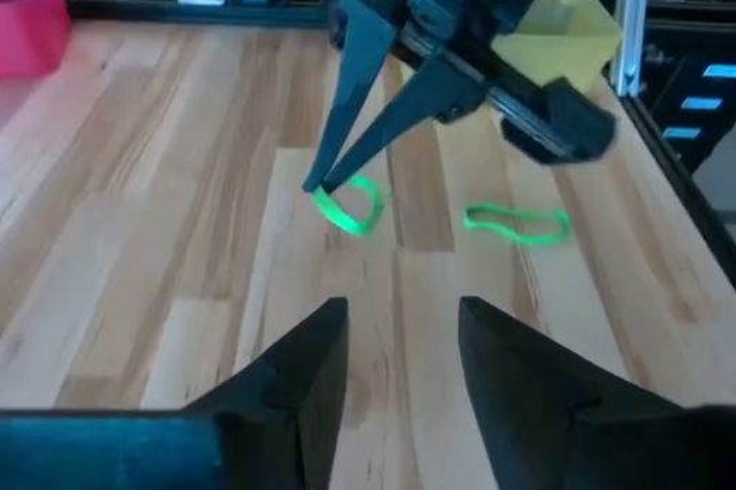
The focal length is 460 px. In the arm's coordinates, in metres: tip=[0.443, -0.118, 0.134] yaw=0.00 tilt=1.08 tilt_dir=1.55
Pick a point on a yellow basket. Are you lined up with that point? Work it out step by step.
Yellow basket: at (563, 44)
Where the gripper would land if lowered vertically: (377, 482)
Gap right in the picture ~ 0.156 m
Gap up in the picture ~ 0.314 m
Picture right, in the arm's axes = (cos(yaw), sin(yaw)) = (cos(0.00), sin(0.00)) = (1.000, 0.000)
Picture up, in the arm's axes = (-sin(yaw), cos(yaw)) = (0.000, 1.000)
Move = gap right * picture right + gap up * picture up = 0.156 * (1.000, 0.000) + 0.314 * (0.000, 1.000) = (0.156, 0.314) m
Target = tip + move = (0.443, -0.118) + (0.156, 0.314) = (0.599, 0.196) m
Length of the move = sqrt(0.156**2 + 0.314**2) = 0.351 m
Lined up (within 0.02 m)? 0.351 >= 0.02, so no
